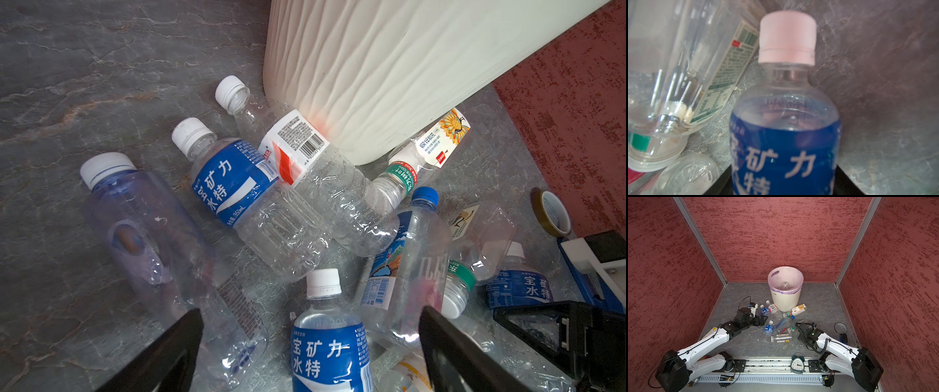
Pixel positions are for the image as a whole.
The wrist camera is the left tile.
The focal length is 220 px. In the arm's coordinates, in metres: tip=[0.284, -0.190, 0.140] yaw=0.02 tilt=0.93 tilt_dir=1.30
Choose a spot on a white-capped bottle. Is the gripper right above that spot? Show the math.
White-capped bottle: pixel (329, 353)
Where the gripper would land: (258, 308)
Gap right in the image ≈ 0.042 m
Gap up in the image ≈ -0.026 m
Image right, in the arm's axes = (cos(yaw), sin(yaw)) = (cos(0.02), sin(0.02)) = (1.000, 0.020)
Image up, in the arm's axes = (-sin(yaw), cos(yaw)) = (-0.020, 1.000)
Move = gap right · image right + gap up · image up = 0.042 · (1.000, 0.020) + (-0.026) · (-0.020, 1.000) = (0.043, -0.025) m
New position = tip + move = (0.284, -0.190) + (0.043, -0.025) = (0.327, -0.215) m
Distance to move = √(0.043² + (-0.025)²) = 0.050 m
Lined up (within 0.02 m)? 0.050 ≥ 0.02, so no
